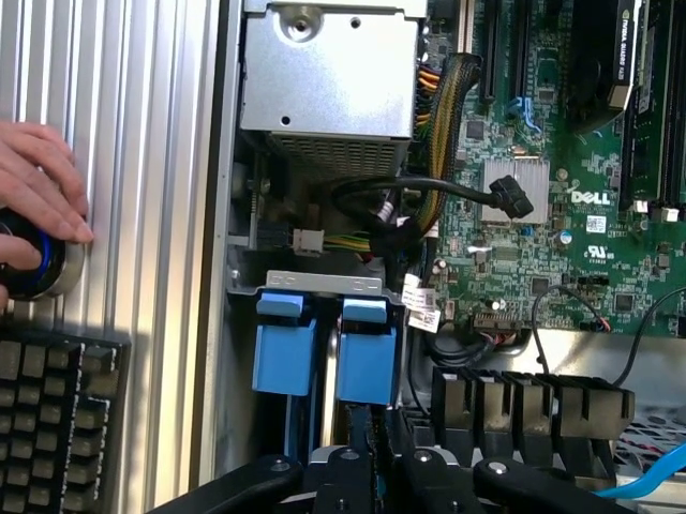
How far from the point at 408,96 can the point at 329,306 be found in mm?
86

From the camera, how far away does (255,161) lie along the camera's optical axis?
6.89 inches

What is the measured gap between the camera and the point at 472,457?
0.216m

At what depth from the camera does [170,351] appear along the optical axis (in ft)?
1.073

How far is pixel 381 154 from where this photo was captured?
0.174m

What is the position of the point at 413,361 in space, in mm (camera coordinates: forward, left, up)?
(307, -52, -73)

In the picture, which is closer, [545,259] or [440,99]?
[440,99]

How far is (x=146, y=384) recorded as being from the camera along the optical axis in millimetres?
327

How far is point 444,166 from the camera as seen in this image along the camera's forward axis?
0.720 feet

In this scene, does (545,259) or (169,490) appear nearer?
(545,259)

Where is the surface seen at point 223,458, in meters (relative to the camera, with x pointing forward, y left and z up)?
(0.178, 0.050, -0.084)

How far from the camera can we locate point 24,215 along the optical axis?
0.285 metres

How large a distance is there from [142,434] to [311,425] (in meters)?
0.217

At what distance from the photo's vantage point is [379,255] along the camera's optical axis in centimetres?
23.4

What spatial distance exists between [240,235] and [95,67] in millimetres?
269

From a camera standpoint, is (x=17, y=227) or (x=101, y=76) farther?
(x=101, y=76)

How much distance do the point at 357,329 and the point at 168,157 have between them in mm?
244

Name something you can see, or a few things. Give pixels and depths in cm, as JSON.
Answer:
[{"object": "keyboard", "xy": [59, 419], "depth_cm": 29.0}, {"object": "round button", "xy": [38, 269], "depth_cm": 30.0}, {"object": "disk", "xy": [367, 365], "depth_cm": 16.1}, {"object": "ribbed table", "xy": [140, 161], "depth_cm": 32.9}]
